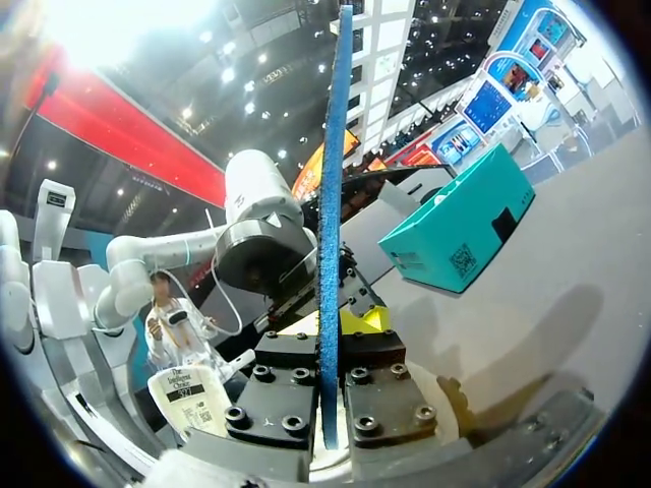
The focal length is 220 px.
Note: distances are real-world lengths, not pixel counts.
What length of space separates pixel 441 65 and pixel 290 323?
8826mm

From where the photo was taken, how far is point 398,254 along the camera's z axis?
51.4cm

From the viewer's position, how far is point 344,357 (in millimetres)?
73

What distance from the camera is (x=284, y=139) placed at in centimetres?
581.5

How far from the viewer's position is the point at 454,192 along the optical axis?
310mm

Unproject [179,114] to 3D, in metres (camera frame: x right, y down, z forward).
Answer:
(-3.549, -2.831, 3.577)

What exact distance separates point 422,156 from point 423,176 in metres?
4.289

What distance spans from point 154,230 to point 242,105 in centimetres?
422.3

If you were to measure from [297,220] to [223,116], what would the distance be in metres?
5.589

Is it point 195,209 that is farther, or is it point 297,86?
point 195,209

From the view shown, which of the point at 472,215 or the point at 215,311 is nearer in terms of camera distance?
the point at 472,215

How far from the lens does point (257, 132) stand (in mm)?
5106

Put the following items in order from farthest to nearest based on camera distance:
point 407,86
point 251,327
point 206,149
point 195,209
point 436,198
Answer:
point 407,86, point 195,209, point 206,149, point 251,327, point 436,198

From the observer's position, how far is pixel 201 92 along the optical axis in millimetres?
3496

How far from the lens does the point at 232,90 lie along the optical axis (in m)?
3.915

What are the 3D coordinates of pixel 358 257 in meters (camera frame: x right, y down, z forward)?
(0.336, 0.276, 2.538)

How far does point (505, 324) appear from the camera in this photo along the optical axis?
0.511 feet

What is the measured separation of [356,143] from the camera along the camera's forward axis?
6501 mm

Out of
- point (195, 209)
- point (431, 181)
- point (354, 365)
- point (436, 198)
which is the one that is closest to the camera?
point (354, 365)

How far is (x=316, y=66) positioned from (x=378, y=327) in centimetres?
620.6

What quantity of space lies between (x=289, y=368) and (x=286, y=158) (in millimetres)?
6740

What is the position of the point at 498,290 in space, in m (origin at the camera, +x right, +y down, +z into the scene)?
(0.223, 0.074, 0.214)

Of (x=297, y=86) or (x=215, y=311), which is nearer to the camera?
(x=215, y=311)
